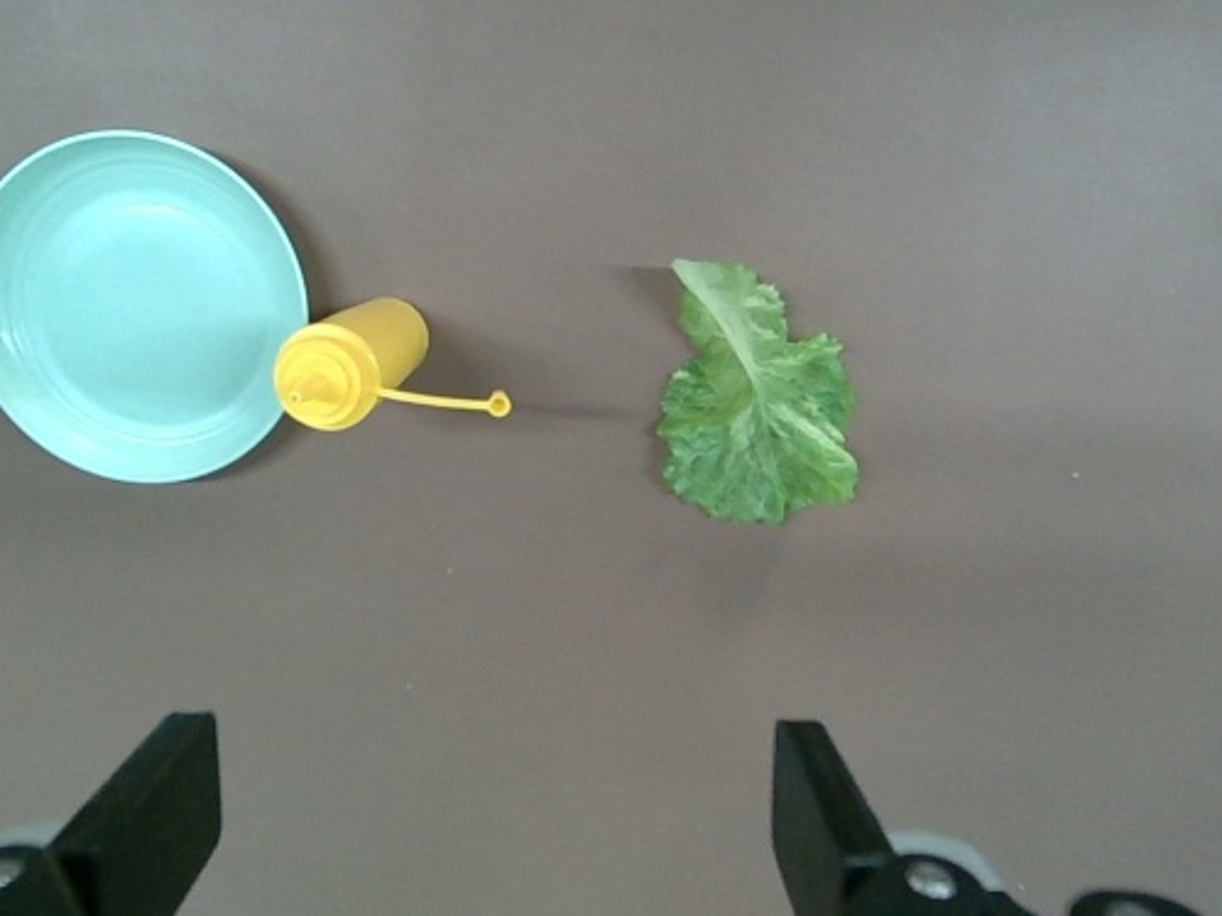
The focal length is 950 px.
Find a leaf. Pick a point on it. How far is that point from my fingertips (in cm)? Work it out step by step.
Where the fingertips would meet: pixel (504, 740), depth ≈ 16.4 cm
Leaf: pixel (753, 422), depth ≈ 53.9 cm
Ahead = object depth - fingertip depth = 53.9 - 16.4 = 37.5 cm
Right of the fingertips ≈ 11.7 cm
Down from the fingertips ≈ -4.5 cm
Distance = sqrt(ahead^2 + right^2 + down^2) = sqrt(37.5^2 + 11.7^2 + (-4.5)^2) = 39.5 cm
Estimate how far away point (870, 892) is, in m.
0.103
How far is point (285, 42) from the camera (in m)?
0.522
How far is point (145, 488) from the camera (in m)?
0.577
